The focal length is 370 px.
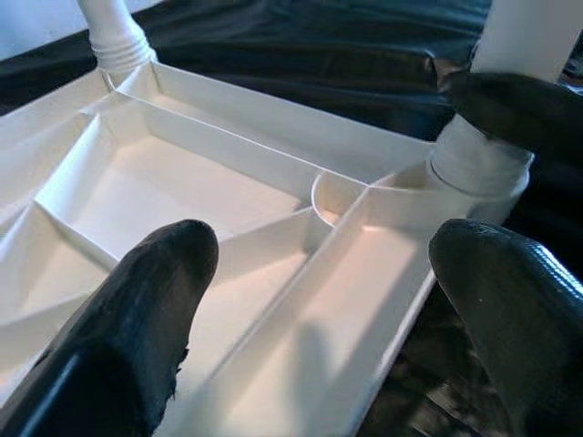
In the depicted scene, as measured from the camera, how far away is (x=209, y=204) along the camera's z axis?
0.212 m

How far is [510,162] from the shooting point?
14.8cm

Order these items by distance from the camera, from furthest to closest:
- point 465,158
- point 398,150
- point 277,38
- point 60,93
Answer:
point 277,38, point 60,93, point 398,150, point 465,158

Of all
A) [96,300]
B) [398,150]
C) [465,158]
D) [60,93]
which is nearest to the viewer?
[96,300]

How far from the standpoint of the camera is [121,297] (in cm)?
6.2

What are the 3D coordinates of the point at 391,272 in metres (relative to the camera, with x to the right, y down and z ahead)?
(0.044, 0.024, 0.166)

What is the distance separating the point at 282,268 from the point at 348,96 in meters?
0.159

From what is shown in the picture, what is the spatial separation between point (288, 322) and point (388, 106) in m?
0.179

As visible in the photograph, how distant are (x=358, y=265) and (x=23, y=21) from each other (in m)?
0.463

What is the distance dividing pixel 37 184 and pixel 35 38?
0.283 m

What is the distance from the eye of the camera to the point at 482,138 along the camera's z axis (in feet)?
0.480

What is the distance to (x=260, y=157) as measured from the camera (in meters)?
0.210

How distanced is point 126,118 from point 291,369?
0.212 m

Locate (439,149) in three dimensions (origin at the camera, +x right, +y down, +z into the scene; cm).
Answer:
(6.7, -3.2, 16.8)

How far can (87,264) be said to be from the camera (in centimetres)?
18.2

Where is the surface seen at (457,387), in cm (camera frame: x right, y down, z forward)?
(6.0, 6.1, 13.2)

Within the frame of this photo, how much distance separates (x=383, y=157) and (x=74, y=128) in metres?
0.208

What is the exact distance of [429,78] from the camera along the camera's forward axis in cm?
28.2

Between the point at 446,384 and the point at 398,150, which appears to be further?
the point at 398,150

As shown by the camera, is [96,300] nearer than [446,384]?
Yes

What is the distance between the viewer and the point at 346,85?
0.938 feet

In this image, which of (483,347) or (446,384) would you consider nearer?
(483,347)

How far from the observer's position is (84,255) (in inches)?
7.29
